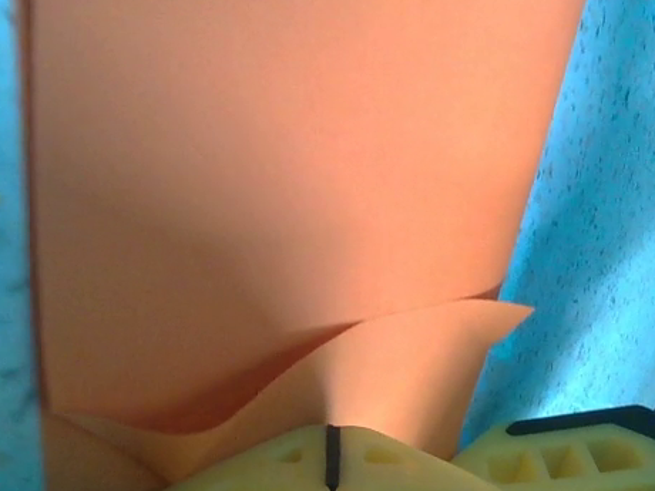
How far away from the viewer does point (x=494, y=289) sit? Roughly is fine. 5in
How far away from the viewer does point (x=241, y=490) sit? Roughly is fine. 3in
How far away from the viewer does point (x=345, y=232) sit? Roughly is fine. 3in
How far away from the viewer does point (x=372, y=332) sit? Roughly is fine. 4in
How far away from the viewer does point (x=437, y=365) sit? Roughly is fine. 5in
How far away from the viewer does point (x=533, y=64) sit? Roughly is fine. 4in
